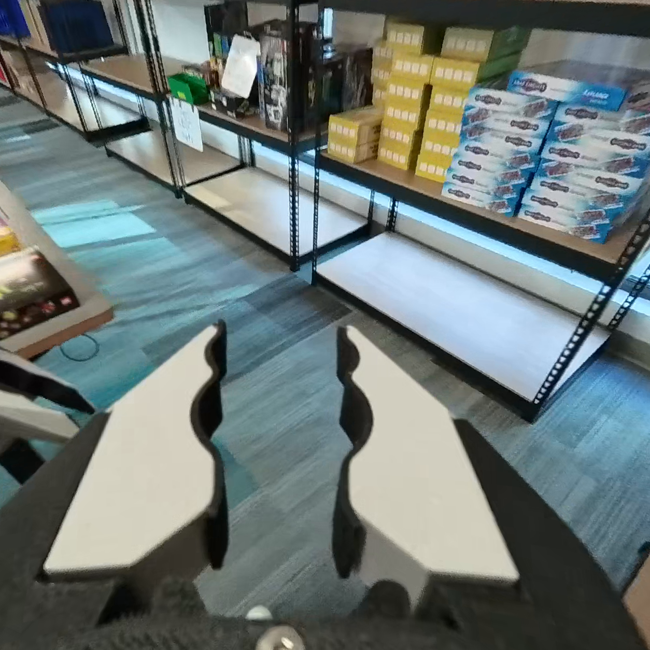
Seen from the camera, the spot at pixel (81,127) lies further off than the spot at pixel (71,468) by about 12.8 feet.
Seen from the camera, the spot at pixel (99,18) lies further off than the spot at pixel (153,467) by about 12.0 feet.
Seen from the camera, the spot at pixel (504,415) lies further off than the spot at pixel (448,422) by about 5.1 feet.
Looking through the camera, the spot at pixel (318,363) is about 6.0 feet away.
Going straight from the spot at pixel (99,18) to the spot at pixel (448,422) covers 16.1 feet.
